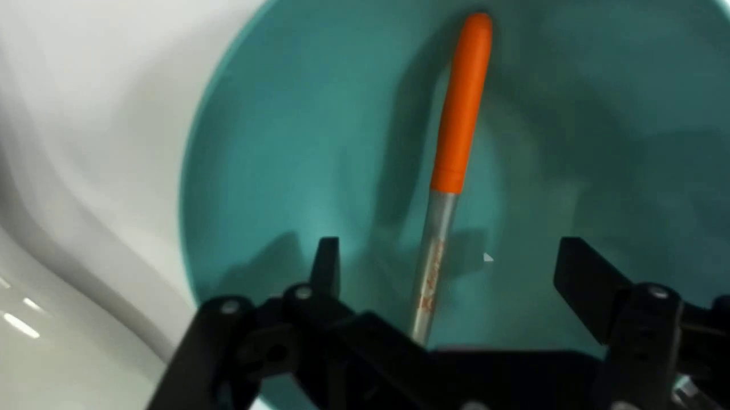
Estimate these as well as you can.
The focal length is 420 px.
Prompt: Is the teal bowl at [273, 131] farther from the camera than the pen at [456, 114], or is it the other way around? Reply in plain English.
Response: Between the teal bowl at [273, 131] and the pen at [456, 114], the more distant from the lens is the pen.

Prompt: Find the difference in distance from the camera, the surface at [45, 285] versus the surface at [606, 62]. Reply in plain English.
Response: The camera's distance to the surface at [45, 285] is greater than its distance to the surface at [606, 62] by 1.0 inches.

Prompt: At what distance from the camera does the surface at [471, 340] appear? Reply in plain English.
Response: The camera is separated from the surface at [471, 340] by 7.5 inches.

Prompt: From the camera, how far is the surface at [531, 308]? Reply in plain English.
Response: In this image, the depth of the surface at [531, 308] is roughly 7.4 inches.

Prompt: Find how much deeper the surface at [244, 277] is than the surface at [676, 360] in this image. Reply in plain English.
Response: The depth of the surface at [244, 277] exceeds that of the surface at [676, 360] by 2.0 inches.

